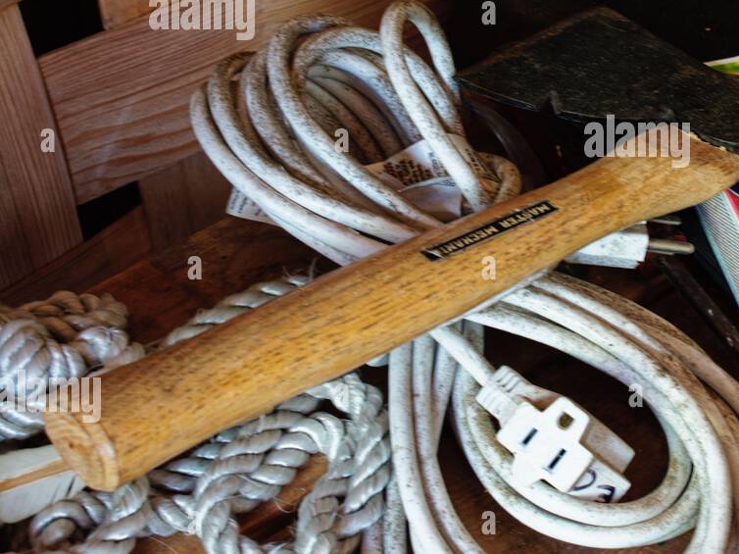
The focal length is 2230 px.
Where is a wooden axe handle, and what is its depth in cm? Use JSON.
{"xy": [366, 309], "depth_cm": 114.4}
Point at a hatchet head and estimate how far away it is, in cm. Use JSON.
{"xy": [676, 96], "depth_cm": 128.9}
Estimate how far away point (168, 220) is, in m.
1.520
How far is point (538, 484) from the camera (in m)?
1.190
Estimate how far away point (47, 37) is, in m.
1.408
